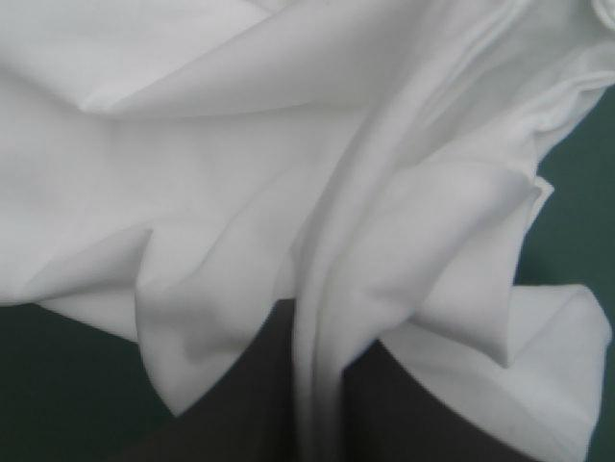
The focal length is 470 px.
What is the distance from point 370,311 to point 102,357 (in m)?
0.132

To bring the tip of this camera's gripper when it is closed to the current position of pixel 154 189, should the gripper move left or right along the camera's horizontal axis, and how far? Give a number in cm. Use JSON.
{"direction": "left", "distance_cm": 5.6}

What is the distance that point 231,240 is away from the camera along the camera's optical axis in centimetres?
15.6

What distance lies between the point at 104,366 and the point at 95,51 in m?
0.120

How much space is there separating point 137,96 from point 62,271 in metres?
0.067

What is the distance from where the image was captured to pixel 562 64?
14.5cm

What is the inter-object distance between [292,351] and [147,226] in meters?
0.094

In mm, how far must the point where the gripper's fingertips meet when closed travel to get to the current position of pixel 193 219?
68

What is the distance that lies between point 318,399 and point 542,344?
0.263 ft

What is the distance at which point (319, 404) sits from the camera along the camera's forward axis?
0.096 m

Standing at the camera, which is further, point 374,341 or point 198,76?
point 198,76

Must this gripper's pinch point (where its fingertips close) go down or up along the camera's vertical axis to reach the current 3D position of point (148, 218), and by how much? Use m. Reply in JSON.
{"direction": "up", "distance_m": 0.029}

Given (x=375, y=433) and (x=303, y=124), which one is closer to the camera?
(x=375, y=433)

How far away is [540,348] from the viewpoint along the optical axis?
140 mm

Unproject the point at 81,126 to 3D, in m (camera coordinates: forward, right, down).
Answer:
(0.173, -0.081, -0.030)

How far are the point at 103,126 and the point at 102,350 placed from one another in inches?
3.46

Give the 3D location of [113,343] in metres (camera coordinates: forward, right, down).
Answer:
(0.188, -0.076, 0.053)

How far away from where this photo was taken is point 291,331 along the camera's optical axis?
100mm

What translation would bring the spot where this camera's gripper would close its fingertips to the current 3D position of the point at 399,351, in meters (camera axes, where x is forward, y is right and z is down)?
(0.016, 0.026, 0.009)

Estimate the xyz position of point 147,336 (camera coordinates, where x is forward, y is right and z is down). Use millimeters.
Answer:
(164, -54, 44)

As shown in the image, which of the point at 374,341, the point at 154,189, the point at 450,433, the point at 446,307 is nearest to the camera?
the point at 450,433

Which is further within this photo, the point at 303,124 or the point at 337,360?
the point at 303,124

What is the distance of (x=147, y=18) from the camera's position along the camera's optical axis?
170 millimetres

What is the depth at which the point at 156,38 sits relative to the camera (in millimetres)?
170

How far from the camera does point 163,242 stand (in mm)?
166

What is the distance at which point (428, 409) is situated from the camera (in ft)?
0.237

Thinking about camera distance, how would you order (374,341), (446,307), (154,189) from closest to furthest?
(374,341) < (446,307) < (154,189)
